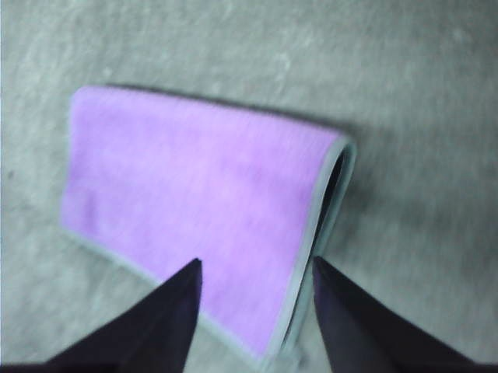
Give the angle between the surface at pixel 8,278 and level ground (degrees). 0°
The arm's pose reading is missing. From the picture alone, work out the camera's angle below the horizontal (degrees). 55°
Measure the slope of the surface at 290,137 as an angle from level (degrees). 6°
